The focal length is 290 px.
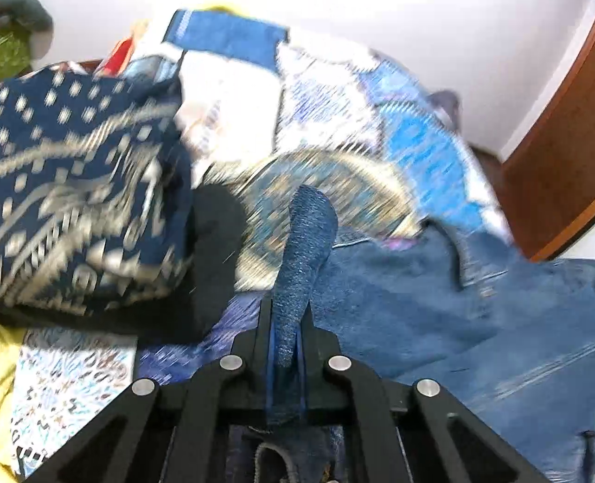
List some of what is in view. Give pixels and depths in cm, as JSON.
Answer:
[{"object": "patterned navy garment", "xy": [53, 206], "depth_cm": 10.3}]

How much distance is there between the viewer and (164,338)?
0.208m

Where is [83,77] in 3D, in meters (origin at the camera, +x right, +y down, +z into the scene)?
(-0.189, -0.146, 0.168)

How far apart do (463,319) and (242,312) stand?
0.200m

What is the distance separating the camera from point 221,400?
67 mm

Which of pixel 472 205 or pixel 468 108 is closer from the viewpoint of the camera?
pixel 472 205

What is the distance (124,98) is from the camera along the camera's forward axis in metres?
0.186

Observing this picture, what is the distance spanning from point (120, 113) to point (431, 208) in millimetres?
428

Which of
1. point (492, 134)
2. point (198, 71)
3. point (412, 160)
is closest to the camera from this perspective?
point (198, 71)

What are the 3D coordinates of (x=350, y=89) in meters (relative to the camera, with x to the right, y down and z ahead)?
(0.101, -0.284, 0.477)

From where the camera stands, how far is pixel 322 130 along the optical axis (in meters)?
0.413

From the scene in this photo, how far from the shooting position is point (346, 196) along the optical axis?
30.2cm

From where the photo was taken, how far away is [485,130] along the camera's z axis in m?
1.582

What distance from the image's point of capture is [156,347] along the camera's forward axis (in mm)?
217

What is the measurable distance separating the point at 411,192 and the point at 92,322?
0.365 meters

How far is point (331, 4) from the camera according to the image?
91.1 cm

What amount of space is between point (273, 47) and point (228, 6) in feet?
2.564

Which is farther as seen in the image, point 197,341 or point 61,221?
point 197,341
